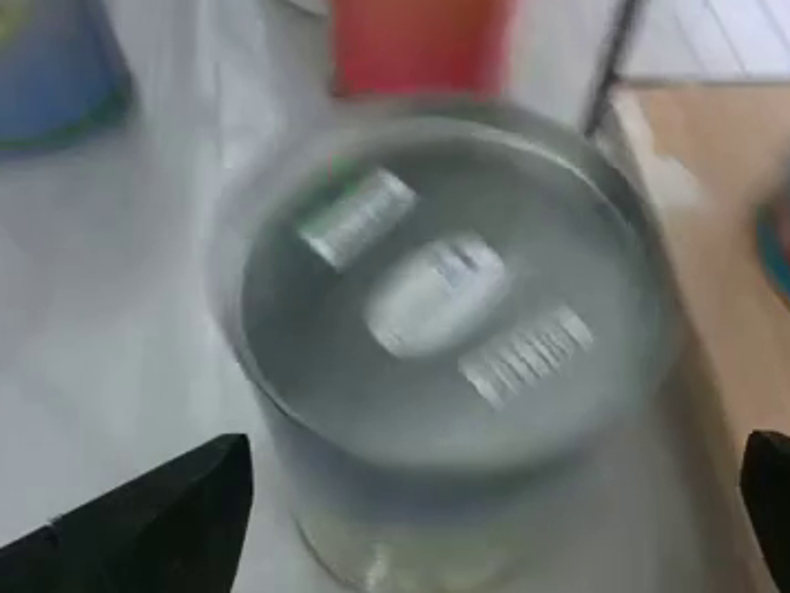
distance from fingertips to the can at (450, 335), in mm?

approx. 23 millimeters

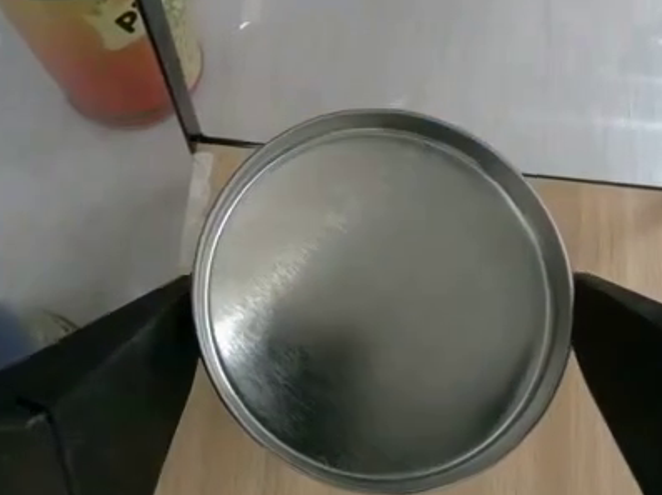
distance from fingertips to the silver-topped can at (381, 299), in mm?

approx. 11 millimeters

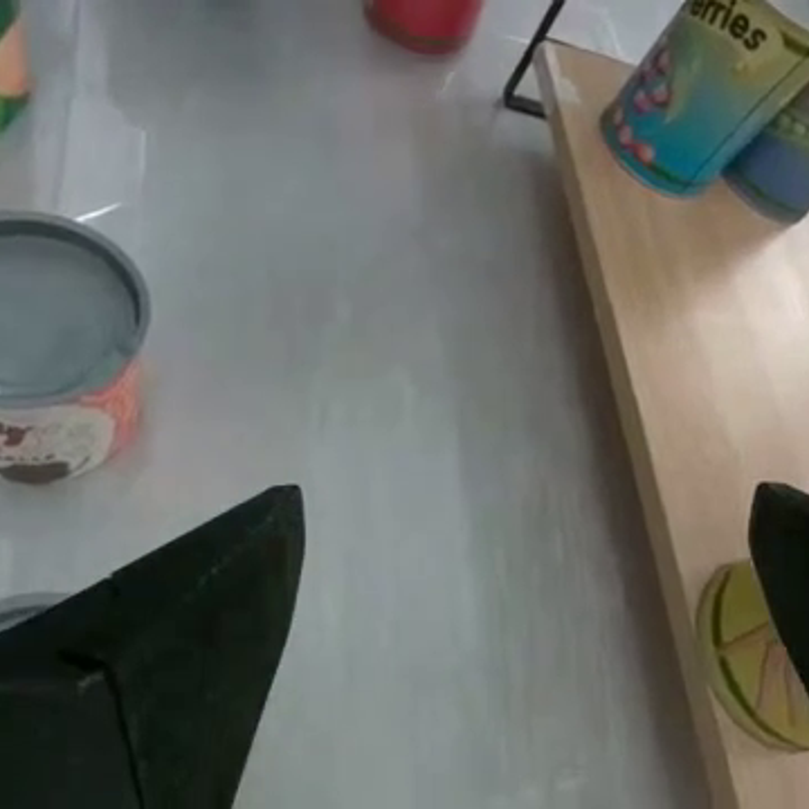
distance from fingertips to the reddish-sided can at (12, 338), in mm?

approx. 170 millimeters

